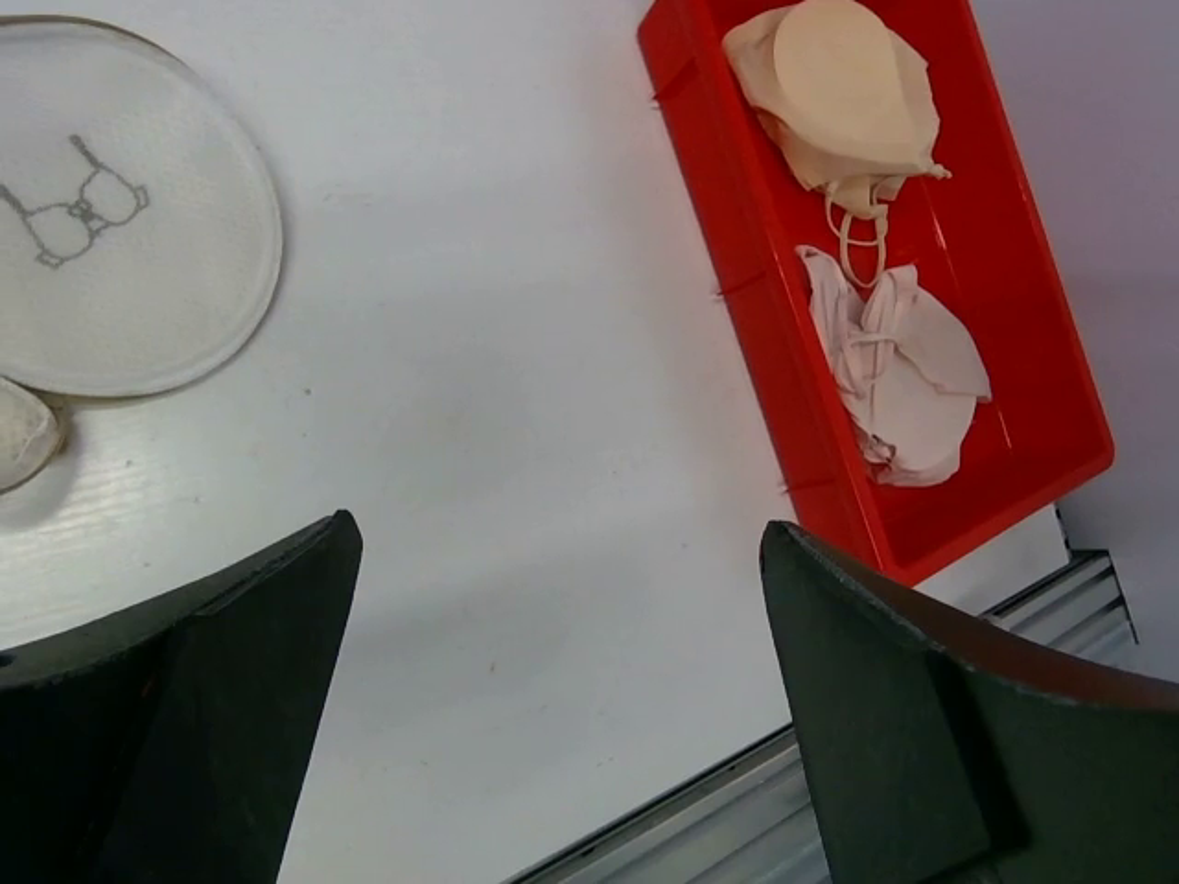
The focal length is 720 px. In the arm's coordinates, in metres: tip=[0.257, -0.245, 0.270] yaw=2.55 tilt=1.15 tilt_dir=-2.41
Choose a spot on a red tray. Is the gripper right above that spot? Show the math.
Red tray: at (723, 203)
Going straight down, the gripper lands at: (342, 569)
Offset right in the image ≈ 0.216 m
Offset up in the image ≈ 0.243 m
Image right, in the arm's axes = (cos(yaw), sin(yaw)) = (cos(2.55), sin(2.55)) = (-0.830, 0.558)
Image up, in the arm's axes = (-sin(yaw), cos(yaw)) = (-0.558, -0.830)
Move = offset right × image right + offset up × image up = 0.216 × (-0.830, 0.558) + 0.243 × (-0.558, -0.830) = (-0.315, -0.081) m
New position = tip + move = (0.257, -0.245) + (-0.315, -0.081) = (-0.058, -0.326) m
Length of the move = √((-0.315)² + (-0.081)²) = 0.325 m
Lined up (within 0.02 m)? 0.325 ≥ 0.02, so no
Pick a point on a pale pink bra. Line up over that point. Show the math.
Pale pink bra: at (899, 369)
Going straight down, the gripper lands at: (342, 569)
Offset right in the image ≈ 0.355 m
Offset up in the image ≈ 0.146 m
Image right, in the arm's axes = (cos(yaw), sin(yaw)) = (cos(2.55), sin(2.55)) = (-0.830, 0.558)
Image up, in the arm's axes = (-sin(yaw), cos(yaw)) = (-0.558, -0.830)
Move = offset right × image right + offset up × image up = 0.355 × (-0.830, 0.558) + 0.146 × (-0.558, -0.830) = (-0.376, 0.077) m
New position = tip + move = (0.257, -0.245) + (-0.376, 0.077) = (-0.119, -0.168) m
Length of the move = √((-0.376)² + 0.077²) = 0.384 m
Lined up before moving (within 0.02 m)? 0.384 ≥ 0.02, so no
